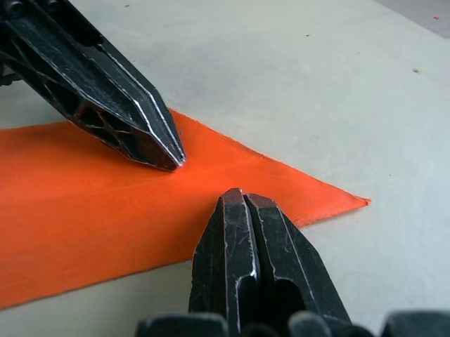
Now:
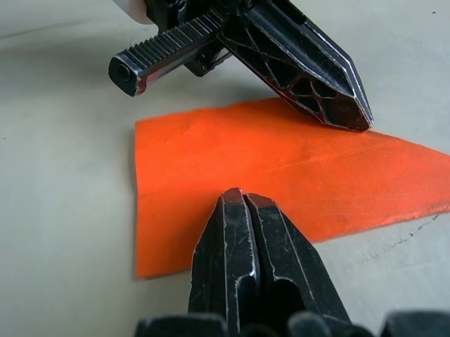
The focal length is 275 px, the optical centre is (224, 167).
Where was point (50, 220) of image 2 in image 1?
out of view
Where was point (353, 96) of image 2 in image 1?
moved
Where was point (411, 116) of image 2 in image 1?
[272, 130]
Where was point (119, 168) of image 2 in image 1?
out of view
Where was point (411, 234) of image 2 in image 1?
hidden
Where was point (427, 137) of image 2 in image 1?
[283, 151]
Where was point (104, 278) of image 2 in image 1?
out of view
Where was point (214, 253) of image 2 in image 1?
on the gripper
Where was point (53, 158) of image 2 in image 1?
out of view
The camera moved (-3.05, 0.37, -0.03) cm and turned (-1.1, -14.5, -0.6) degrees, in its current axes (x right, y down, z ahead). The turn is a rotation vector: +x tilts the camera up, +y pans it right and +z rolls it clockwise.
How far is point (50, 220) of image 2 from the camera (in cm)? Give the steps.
In image 1: out of view, so can't triangulate
Depth by eye ~ 11.1 cm
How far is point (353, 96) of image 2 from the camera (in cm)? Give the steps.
In image 1: it moved, so can't triangulate
Depth by eye ~ 11.3 cm
